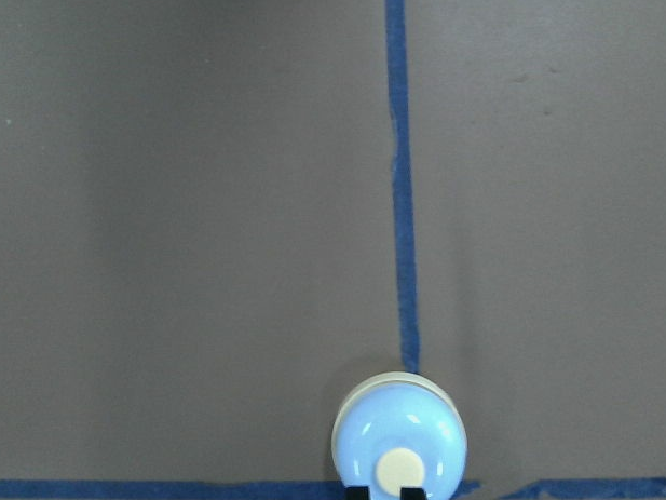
Question: camera to the surface at (450, 424) distance pls
Use centimeters. Answer in a sentence.
Answer: The surface at (450, 424) sits about 21.8 centimetres away.

Question: Give the 3D distance separating the surface at (391, 123) and the surface at (637, 255). Use centimeters. Tell me briefly.
Answer: About 13.6 centimetres, straight-line.

Question: does the camera sit more than 50 centimetres from the surface at (516, 62)
(Y/N)
Answer: N

Question: Give the depth of the surface at (159, 443) relative to the camera. Use centimeters. Tell me briefly.
Answer: Approximately 25.8 centimetres.

